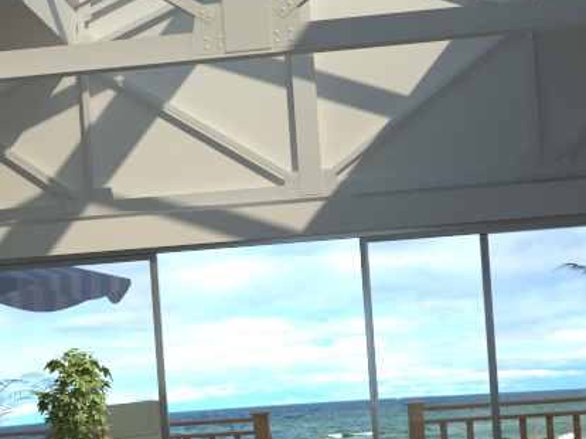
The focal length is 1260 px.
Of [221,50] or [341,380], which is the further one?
[341,380]

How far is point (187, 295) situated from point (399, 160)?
6819mm

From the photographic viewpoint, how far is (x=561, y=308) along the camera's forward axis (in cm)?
766

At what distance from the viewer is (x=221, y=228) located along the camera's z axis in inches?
306

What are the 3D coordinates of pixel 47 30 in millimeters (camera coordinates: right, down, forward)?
(-1417, -1083, 7309)

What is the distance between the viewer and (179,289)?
14.3 m

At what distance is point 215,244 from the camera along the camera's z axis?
7793 mm

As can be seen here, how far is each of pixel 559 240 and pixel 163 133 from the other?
2.52m

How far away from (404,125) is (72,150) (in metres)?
2.08

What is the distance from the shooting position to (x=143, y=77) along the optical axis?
7.98m

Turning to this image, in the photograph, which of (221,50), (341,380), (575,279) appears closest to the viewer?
(221,50)

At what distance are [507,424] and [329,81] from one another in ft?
7.77

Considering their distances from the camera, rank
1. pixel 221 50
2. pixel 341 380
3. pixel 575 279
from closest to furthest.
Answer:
pixel 221 50
pixel 575 279
pixel 341 380

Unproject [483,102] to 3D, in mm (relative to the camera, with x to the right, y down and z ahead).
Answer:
(1154, -701, 7829)

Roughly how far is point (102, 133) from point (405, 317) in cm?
222

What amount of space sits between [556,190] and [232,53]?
4184 mm

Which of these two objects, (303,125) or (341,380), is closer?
(303,125)

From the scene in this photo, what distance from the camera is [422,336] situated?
7.69 meters

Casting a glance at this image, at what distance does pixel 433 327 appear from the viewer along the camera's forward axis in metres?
7.69

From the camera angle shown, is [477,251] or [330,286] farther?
[330,286]

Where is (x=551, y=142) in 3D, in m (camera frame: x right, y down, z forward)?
(1.56, -0.46, 7.78)

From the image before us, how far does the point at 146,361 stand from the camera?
7.84m

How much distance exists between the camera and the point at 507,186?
7672 mm
